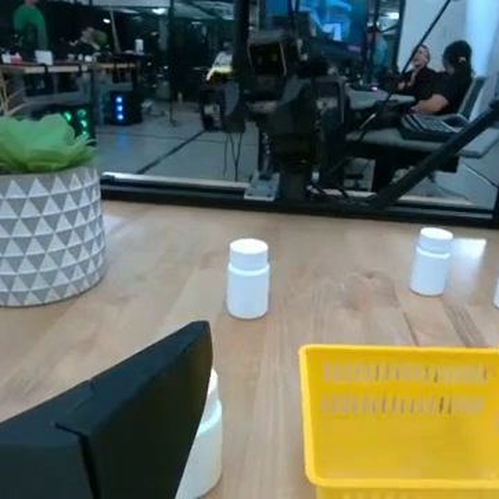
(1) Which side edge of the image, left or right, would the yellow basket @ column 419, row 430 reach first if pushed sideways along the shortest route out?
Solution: Right.
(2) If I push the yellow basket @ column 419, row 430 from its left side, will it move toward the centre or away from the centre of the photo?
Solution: Away from the centre.
